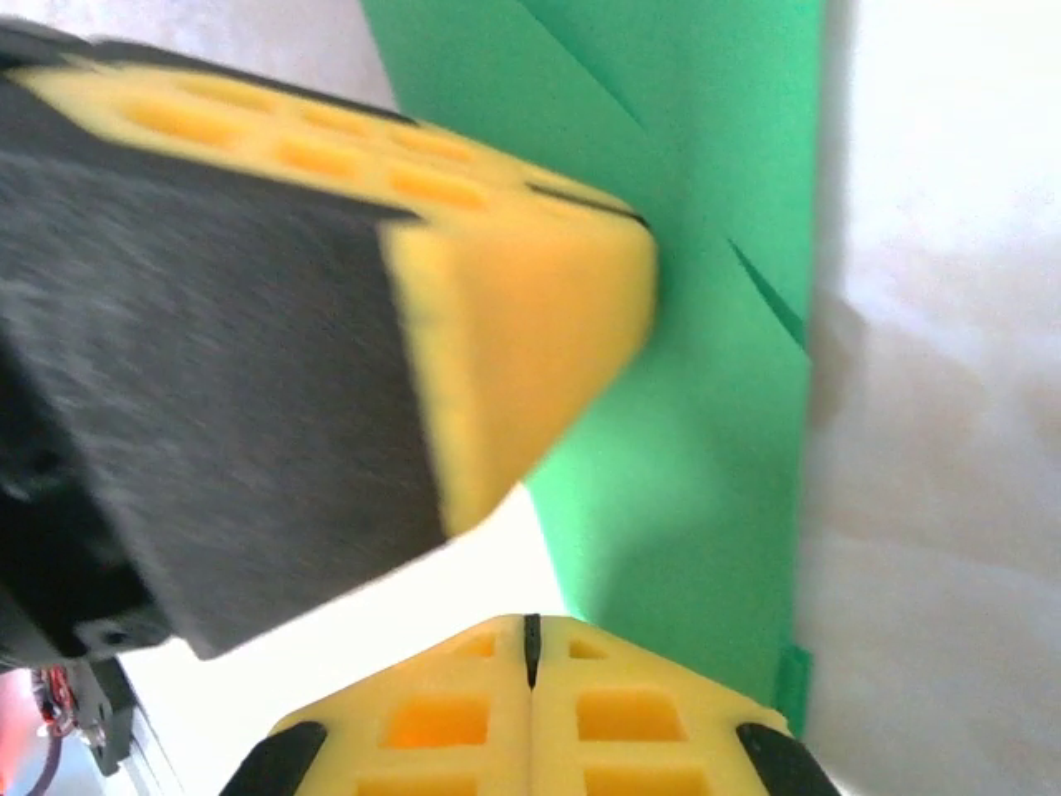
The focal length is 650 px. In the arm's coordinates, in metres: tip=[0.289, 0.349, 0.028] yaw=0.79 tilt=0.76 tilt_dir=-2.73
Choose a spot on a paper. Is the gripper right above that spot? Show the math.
Paper: pixel (713, 415)
Where the gripper would land: (600, 609)
Error right in the picture: about 0.018 m
Error up in the picture: about 0.035 m
Picture right, in the arm's axes = (cos(yaw), sin(yaw)) = (cos(0.79), sin(0.79)) = (0.704, 0.710)
Picture up, in the arm's axes = (-sin(yaw), cos(yaw)) = (-0.710, 0.704)
Move = error right * picture right + error up * picture up = 0.018 * (0.704, 0.710) + 0.035 * (-0.710, 0.704) = (-0.012, 0.037) m
New position = tip + move = (0.289, 0.349) + (-0.012, 0.037) = (0.277, 0.386) m
Distance to move = sqrt((-0.012)^2 + 0.037^2) = 0.039 m
Lined up (within 0.02 m)? 0.039 >= 0.02, so no
